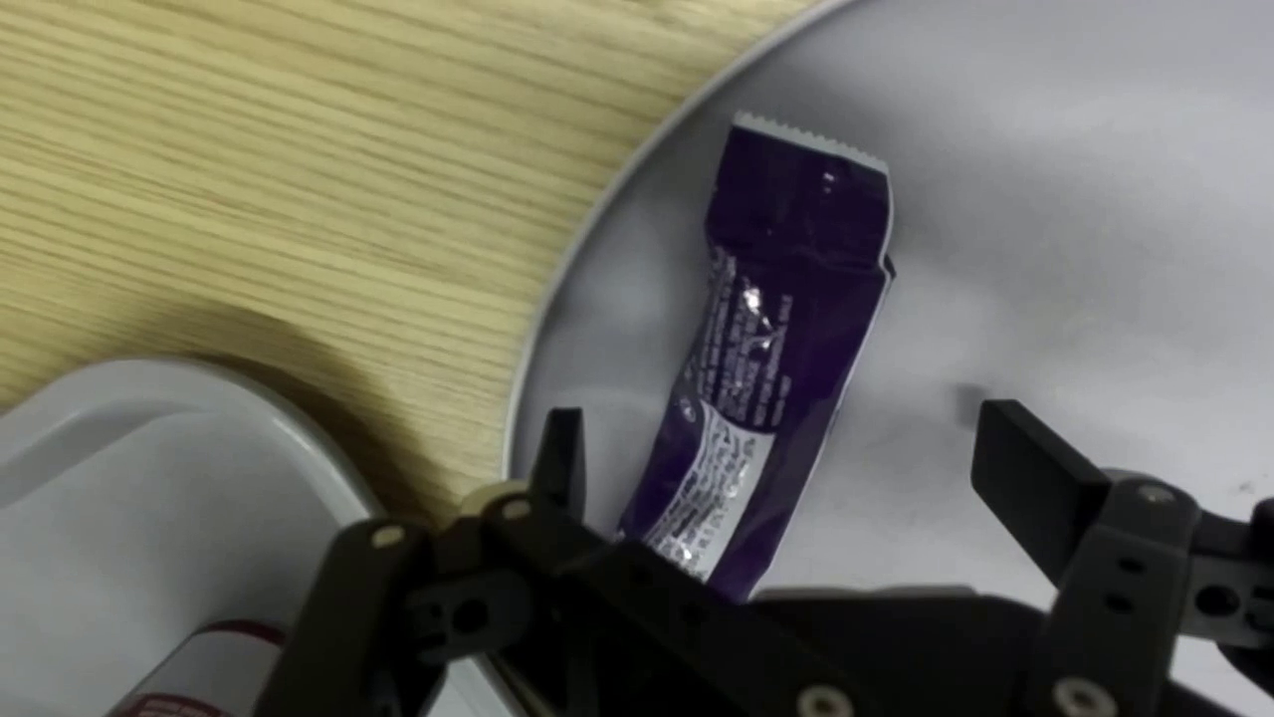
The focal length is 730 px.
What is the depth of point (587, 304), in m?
0.17
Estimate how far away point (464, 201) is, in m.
0.17
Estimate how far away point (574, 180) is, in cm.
16.9
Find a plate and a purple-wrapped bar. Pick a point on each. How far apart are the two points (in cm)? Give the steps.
Plate: at (1063, 118), depth ≈ 14.8 cm
Purple-wrapped bar: at (798, 222), depth ≈ 14.0 cm
Difference across the image ≈ 6.0 cm
Depth difference = 14.8 - 14.0 = 0.8 cm
Total distance = √(difference across the image² + depth difference²) = √(6.0² + 0.8²) = 6.1 cm
